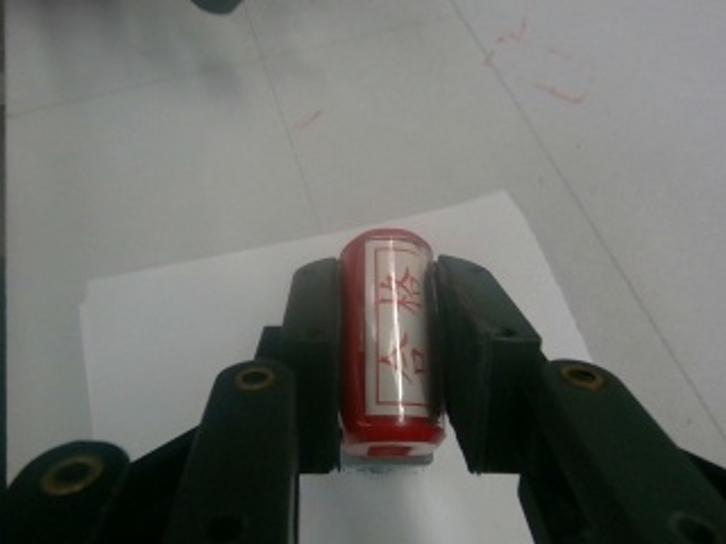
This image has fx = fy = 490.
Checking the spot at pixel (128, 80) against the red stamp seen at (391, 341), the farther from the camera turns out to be the spot at pixel (128, 80).
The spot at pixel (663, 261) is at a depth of 0.170m.
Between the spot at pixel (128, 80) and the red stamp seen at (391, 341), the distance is 0.177m.
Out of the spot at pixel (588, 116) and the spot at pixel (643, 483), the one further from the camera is the spot at pixel (588, 116).
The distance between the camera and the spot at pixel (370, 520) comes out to 0.131m.
